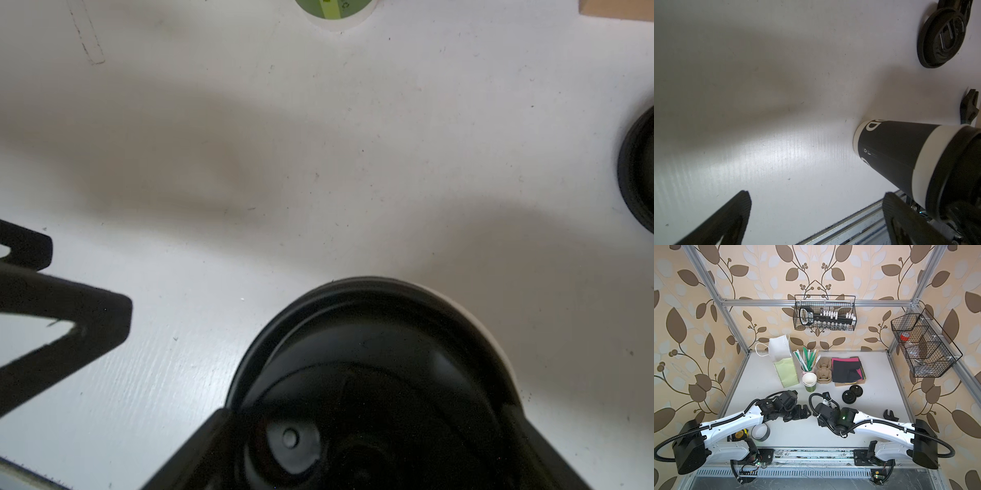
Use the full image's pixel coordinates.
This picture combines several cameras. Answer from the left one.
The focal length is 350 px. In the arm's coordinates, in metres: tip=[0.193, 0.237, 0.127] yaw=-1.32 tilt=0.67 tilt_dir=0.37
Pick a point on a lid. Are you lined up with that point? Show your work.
Lid: pixel (374, 336)
Where the gripper would land if lowered straight down: (362, 427)
Gap right in the picture ≈ 0.004 m
Gap up in the picture ≈ 0.024 m
Picture right, in the arm's axes = (cos(yaw), sin(yaw)) = (cos(-1.32), sin(-1.32)) = (0.248, -0.969)
Picture up, in the arm's axes = (-sin(yaw), cos(yaw)) = (0.969, 0.248)
Move = gap right × picture right + gap up × picture up = 0.004 × (0.248, -0.969) + 0.024 × (0.969, 0.248) = (0.024, 0.002) m
New position = tip + move = (0.193, 0.237) + (0.024, 0.002) = (0.217, 0.239) m
Distance to move = √(0.024² + 0.002²) = 0.024 m
Lined up (within 0.02 m)? 0.024 ≥ 0.02, so no
